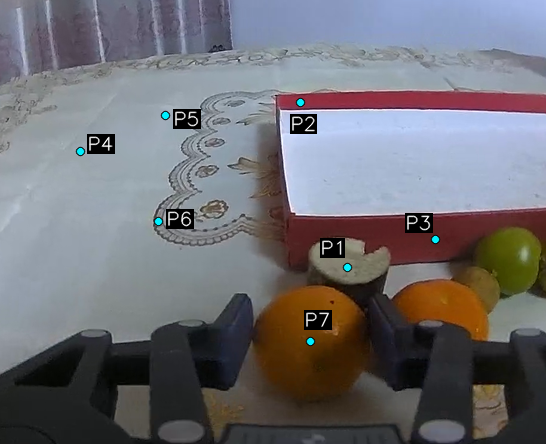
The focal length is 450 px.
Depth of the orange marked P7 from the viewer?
It's 14.4 centimeters away.
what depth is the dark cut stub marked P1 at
It's 18.2 centimeters away.
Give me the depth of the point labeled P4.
Approximately 37.0 centimeters.
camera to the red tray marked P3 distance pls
The red tray marked P3 sits about 21.5 centimeters away.
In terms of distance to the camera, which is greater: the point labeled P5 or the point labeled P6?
I think the point labeled P5.
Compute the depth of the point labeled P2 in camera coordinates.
It's 36.3 centimeters away.
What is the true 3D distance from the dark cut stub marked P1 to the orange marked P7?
I'd say 4.7 centimeters.
